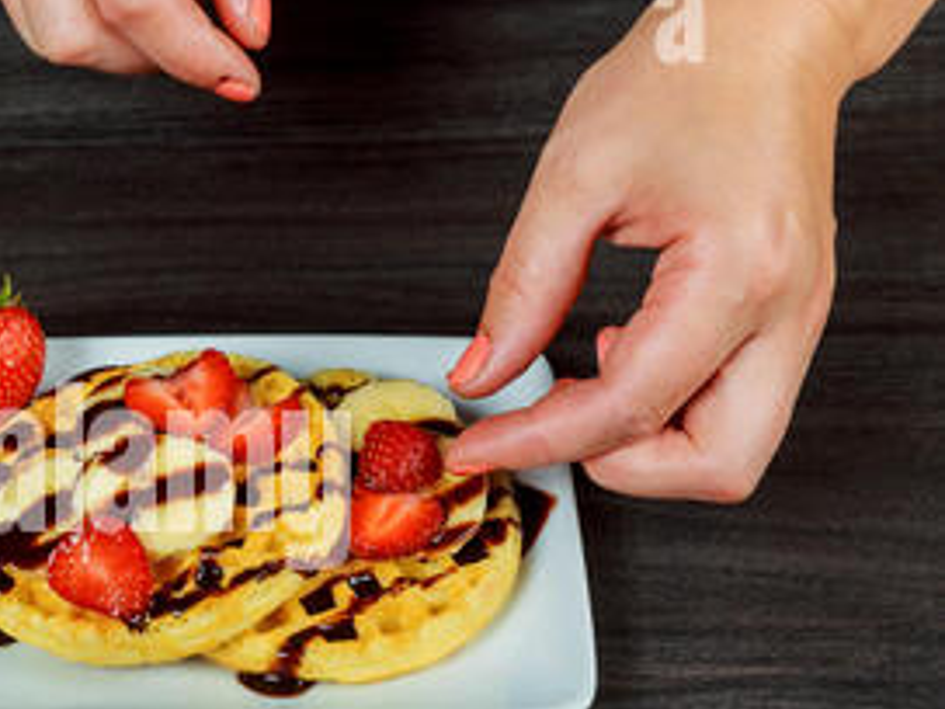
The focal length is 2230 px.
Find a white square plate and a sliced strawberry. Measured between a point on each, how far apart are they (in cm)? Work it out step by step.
White square plate: pixel (199, 689), depth ~ 55.7 cm
Sliced strawberry: pixel (189, 397), depth ~ 58.9 cm
Gap across the image ~ 7.5 cm
Depth gap = 58.9 - 55.7 = 3.2 cm
Total distance = sqrt(gap across the image**2 + depth gap**2) = sqrt(7.5**2 + 3.2**2) = 8.2 cm
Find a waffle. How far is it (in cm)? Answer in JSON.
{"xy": [182, 536], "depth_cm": 56.8}
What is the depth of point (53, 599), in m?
0.56
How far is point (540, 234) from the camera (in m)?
0.54
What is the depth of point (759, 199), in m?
0.53
